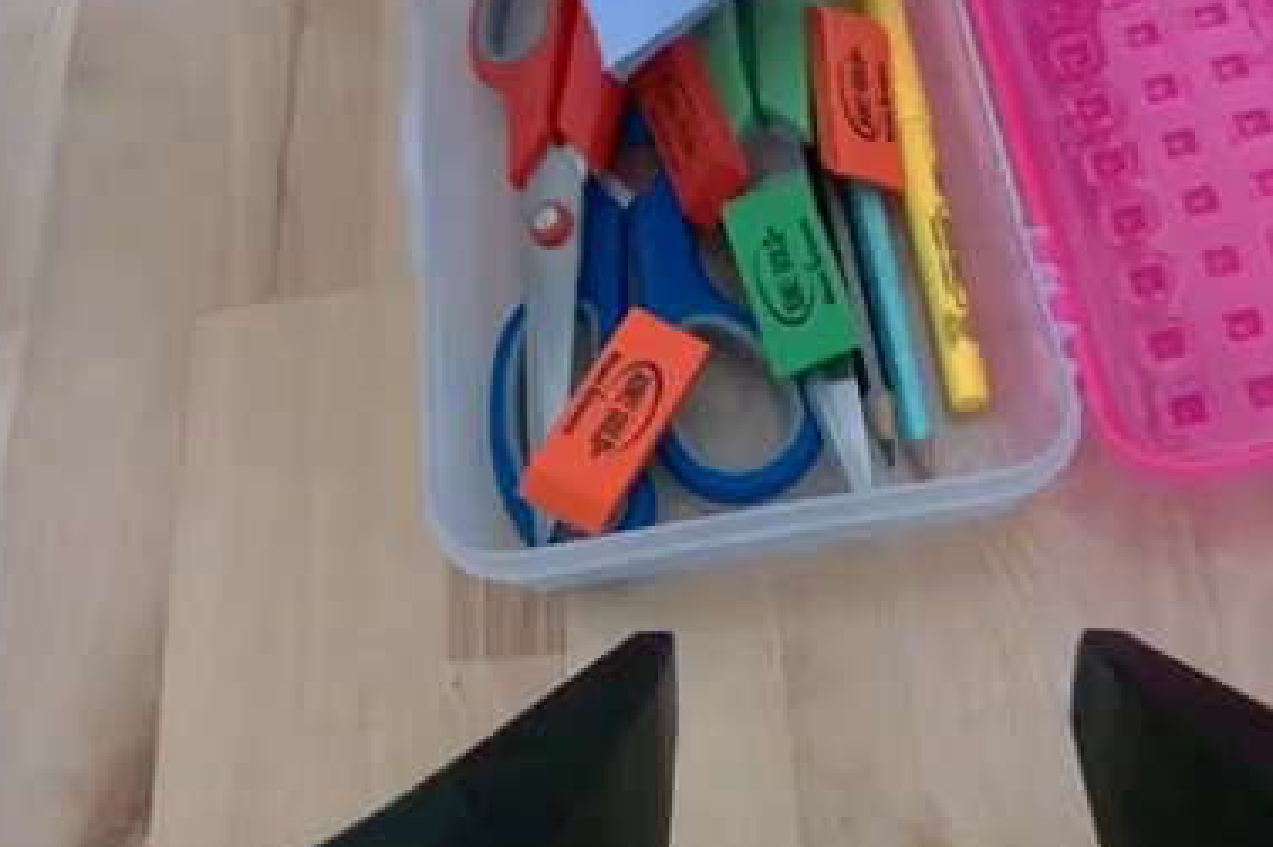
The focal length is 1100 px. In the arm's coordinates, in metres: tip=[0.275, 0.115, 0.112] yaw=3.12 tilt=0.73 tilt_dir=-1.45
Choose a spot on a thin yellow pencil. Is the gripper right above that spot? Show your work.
Thin yellow pencil: at (916, 170)
Spot straight below the gripper: (893, 789)
Error right in the image ~ 0.011 m
Error up in the image ~ 0.141 m
Image right, in the arm's axes = (cos(yaw), sin(yaw)) = (cos(3.12), sin(3.12)) = (-1.000, 0.022)
Image up, in the arm's axes = (-sin(yaw), cos(yaw)) = (-0.022, -1.000)
Move = error right * image right + error up * image up = 0.011 * (-1.000, 0.022) + 0.141 * (-0.022, -1.000) = (-0.014, -0.141) m
Target = tip + move = (0.275, 0.115) + (-0.014, -0.141) = (0.261, -0.026) m
Distance to move = sqrt((-0.014)**2 + (-0.141)**2) = 0.142 m
Lined up (within 0.02 m)? 0.142 >= 0.02, so no
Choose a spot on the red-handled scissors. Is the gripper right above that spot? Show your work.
Red-handled scissors: at (535, 82)
Spot straight below the gripper: (893, 789)
Error right in the image ~ -0.082 m
Error up in the image ~ 0.168 m
Image right, in the arm's axes = (cos(yaw), sin(yaw)) = (cos(3.12), sin(3.12)) = (-1.000, 0.022)
Image up, in the arm's axes = (-sin(yaw), cos(yaw)) = (-0.022, -1.000)
Move = error right * image right + error up * image up = -0.082 * (-1.000, 0.022) + 0.168 * (-0.022, -1.000) = (0.078, -0.170) m
Target = tip + move = (0.275, 0.115) + (0.078, -0.170) = (0.353, -0.055) m
Distance to move = sqrt(0.078**2 + (-0.170)**2) = 0.187 m
Lined up (within 0.02 m)? 0.187 >= 0.02, so no
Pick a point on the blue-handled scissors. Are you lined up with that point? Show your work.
Blue-handled scissors: at (666, 271)
Spot straight below the gripper: (893, 789)
Error right in the image ~ -0.047 m
Error up in the image ~ 0.114 m
Image right, in the arm's axes = (cos(yaw), sin(yaw)) = (cos(3.12), sin(3.12)) = (-1.000, 0.022)
Image up, in the arm's axes = (-sin(yaw), cos(yaw)) = (-0.022, -1.000)
Move = error right * image right + error up * image up = -0.047 * (-1.000, 0.022) + 0.114 * (-0.022, -1.000) = (0.044, -0.115) m
Target = tip + move = (0.275, 0.115) + (0.044, -0.115) = (0.319, 0.000) m
Distance to move = sqrt(0.044**2 + (-0.115)**2) = 0.123 m
Lined up (within 0.02 m)? 0.123 >= 0.02, so no
